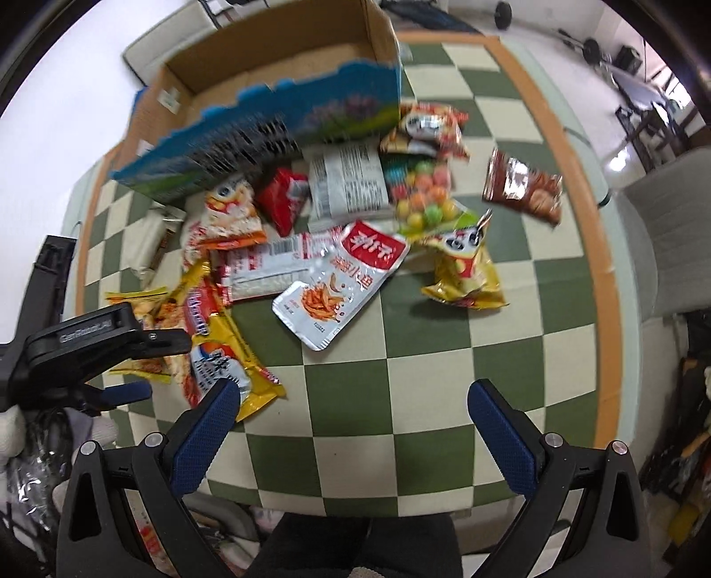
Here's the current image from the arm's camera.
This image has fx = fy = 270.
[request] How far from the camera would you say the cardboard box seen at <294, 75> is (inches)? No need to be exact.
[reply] 11 in
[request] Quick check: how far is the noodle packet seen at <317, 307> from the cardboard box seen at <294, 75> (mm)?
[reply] 342 mm
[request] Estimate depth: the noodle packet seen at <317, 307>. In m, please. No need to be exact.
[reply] 0.23 m
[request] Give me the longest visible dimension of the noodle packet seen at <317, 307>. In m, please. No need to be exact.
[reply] 0.12 m
